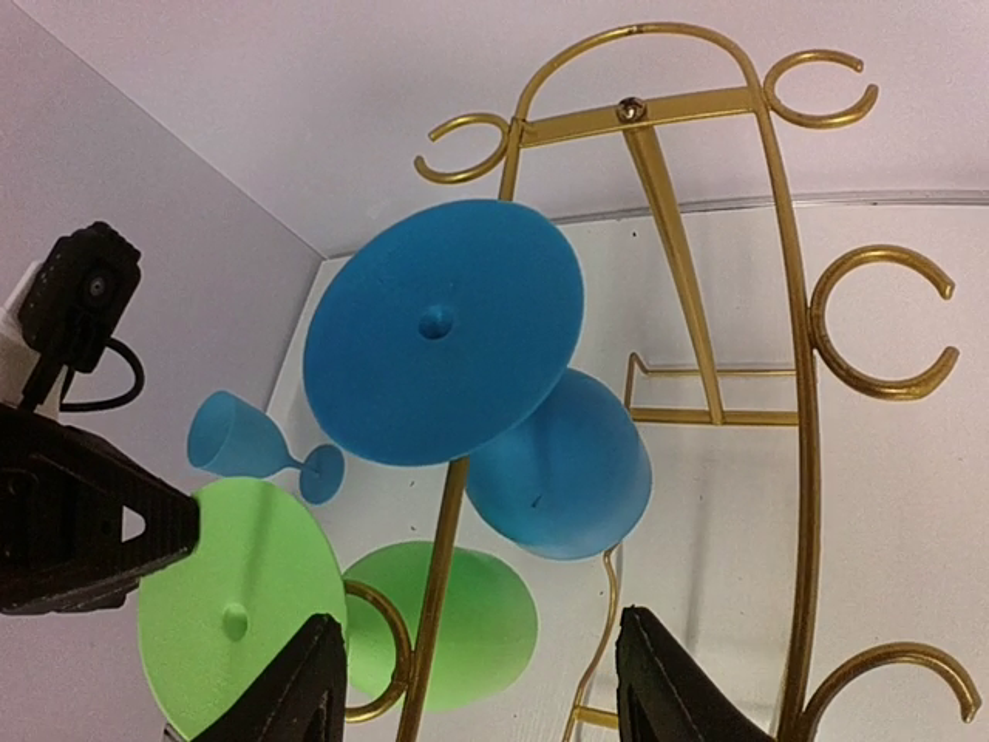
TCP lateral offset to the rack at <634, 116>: 2 inches right
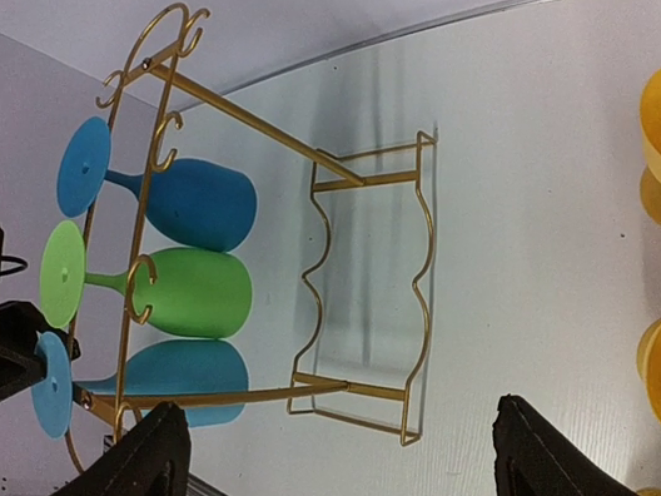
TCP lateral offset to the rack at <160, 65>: 5 inches left
